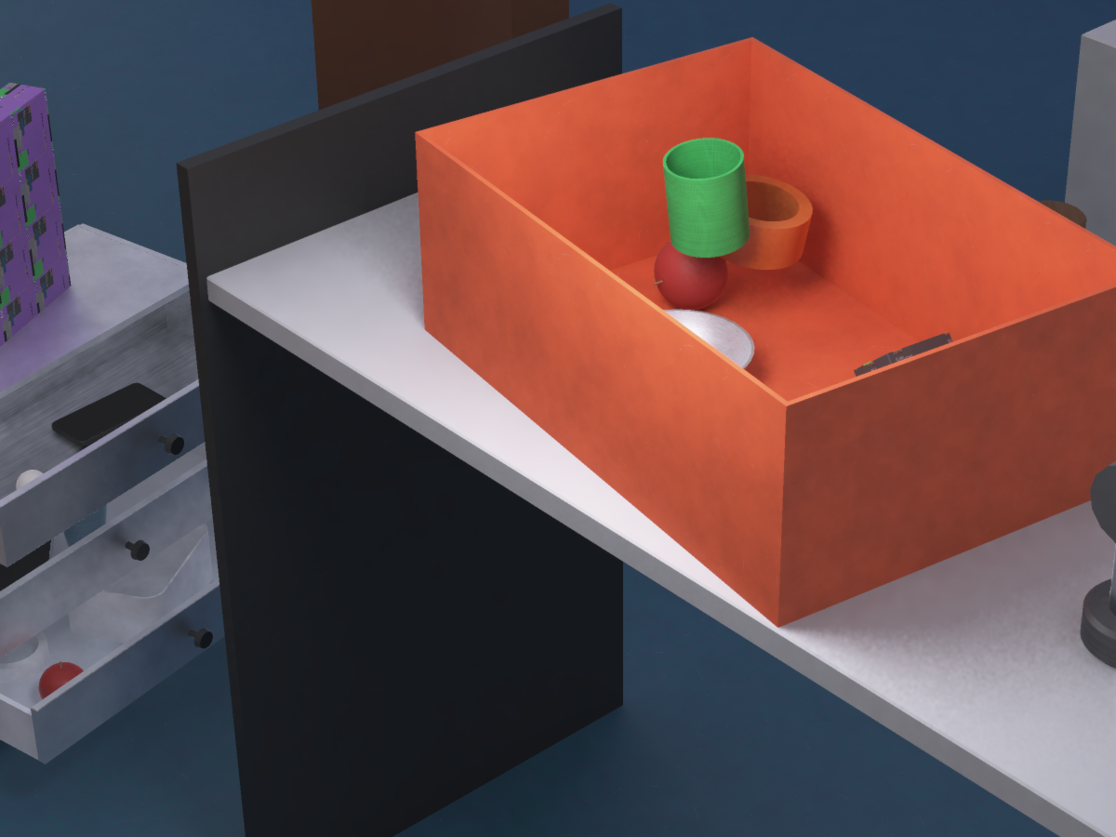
Input: What distance is the mug @ (706, 197) from the camera at? Reply in plain English.
Output: The mug @ (706, 197) sits about 2.48 metres away.
Input: Find the depth of the spot at pixel (770, 155). Reply in plain English.
Output: About 2.72 metres from the camera.
Input: Estimate how far from the lens the spot at pixel (1013, 478) is. Reply in plain English.
Output: 2.28 metres from the camera.
Input: What's nearer the camera in this picture, the spot at pixel (561, 810) or the spot at pixel (811, 248)? Reply in plain English.
Output: The spot at pixel (811, 248).
Input: what's the real distance the mug @ (706, 197) to the spot at pixel (1013, 478)
Reply in plain English.
Output: Straight line: 0.42 metres.
Input: is the spot at pixel (790, 418) nearer to camera compared to the spot at pixel (187, 412)
Output: Yes
